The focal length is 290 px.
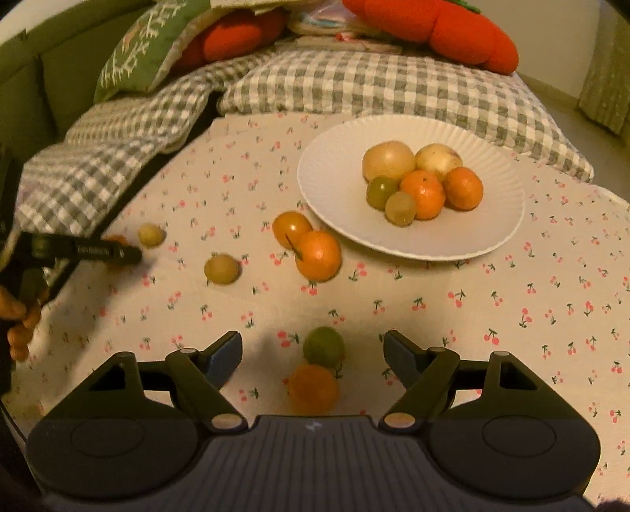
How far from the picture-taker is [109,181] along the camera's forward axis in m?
0.310

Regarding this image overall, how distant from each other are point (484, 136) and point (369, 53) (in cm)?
24.6

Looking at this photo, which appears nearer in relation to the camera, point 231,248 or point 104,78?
point 231,248

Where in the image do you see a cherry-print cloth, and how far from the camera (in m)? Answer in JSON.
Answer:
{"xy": [453, 299], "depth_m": 0.205}

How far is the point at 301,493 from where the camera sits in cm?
3.7

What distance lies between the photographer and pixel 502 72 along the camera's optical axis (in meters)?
0.355

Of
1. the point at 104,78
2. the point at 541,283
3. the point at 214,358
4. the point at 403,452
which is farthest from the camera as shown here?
the point at 104,78

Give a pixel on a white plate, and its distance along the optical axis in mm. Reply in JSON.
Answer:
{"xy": [338, 189], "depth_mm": 255}

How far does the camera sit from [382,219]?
0.768 ft

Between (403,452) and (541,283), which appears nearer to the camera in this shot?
(403,452)

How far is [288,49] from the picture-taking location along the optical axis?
0.447 metres

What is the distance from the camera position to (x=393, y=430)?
0.054 metres

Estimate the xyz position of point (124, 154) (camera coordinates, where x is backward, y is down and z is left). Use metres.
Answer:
(-0.328, -0.160, 0.265)

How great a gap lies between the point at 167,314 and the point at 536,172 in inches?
17.59

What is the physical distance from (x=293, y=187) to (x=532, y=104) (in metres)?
0.388

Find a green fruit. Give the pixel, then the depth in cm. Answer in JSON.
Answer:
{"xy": [323, 347], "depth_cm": 17.8}

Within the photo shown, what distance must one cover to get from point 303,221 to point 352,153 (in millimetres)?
105

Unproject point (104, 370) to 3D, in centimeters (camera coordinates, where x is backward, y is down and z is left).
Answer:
(-6.7, 3.1, 6.2)

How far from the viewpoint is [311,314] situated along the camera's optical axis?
0.706 feet

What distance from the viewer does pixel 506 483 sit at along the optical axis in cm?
3.2
